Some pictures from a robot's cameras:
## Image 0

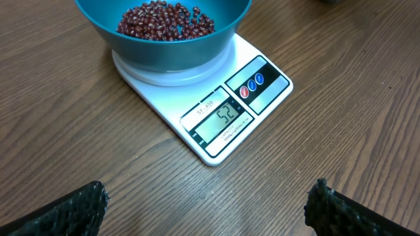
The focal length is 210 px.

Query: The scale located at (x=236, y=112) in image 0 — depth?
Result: Approx. 239mm.
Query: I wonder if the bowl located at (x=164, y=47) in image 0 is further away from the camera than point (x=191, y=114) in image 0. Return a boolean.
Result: False
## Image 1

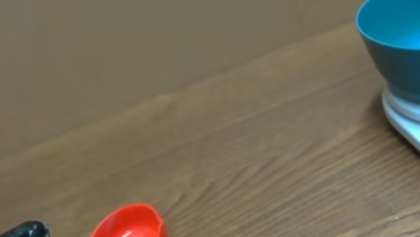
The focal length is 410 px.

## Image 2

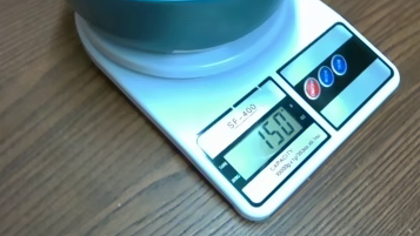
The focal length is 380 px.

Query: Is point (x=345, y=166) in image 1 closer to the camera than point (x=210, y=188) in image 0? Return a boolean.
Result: False
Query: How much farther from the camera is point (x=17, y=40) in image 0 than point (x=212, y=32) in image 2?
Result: 79mm.
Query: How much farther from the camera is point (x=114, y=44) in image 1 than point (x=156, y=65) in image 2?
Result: 355mm.
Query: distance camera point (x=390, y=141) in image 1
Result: Approx. 353mm.
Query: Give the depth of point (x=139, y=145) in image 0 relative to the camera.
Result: Approx. 231mm.
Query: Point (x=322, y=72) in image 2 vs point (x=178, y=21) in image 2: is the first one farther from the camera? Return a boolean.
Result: True
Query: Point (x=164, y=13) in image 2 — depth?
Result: Approx. 178mm.
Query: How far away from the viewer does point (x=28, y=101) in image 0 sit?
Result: Approx. 242mm.
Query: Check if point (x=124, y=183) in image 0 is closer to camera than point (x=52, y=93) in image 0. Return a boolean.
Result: True
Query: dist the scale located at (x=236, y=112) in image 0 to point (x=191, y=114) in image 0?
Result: Approx. 51mm.
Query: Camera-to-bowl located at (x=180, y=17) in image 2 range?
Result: Approx. 183mm.
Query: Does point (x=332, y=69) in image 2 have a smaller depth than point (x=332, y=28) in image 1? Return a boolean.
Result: True
